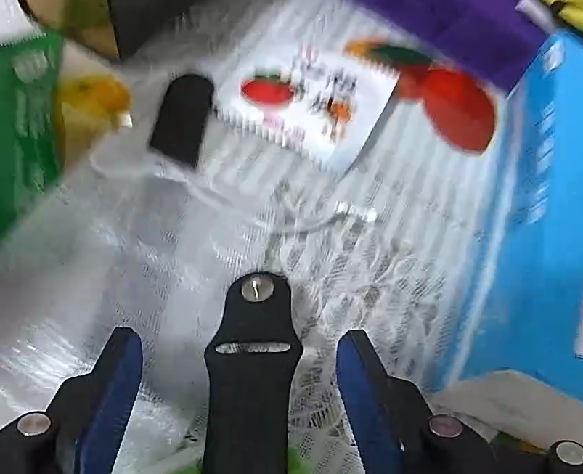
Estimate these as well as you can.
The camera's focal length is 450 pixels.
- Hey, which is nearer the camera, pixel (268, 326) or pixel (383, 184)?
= pixel (268, 326)
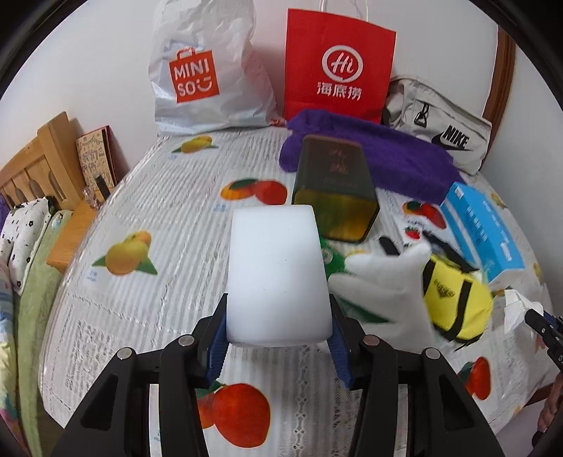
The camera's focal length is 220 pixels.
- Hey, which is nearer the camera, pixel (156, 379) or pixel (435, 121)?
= pixel (156, 379)
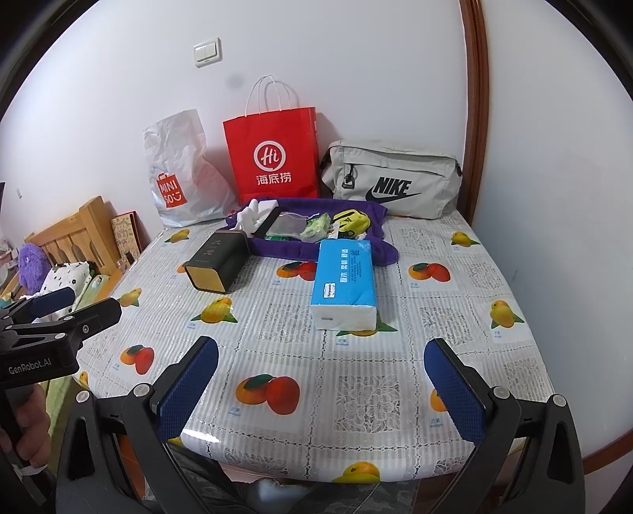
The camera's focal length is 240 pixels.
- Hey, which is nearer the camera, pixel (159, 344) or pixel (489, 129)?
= pixel (159, 344)
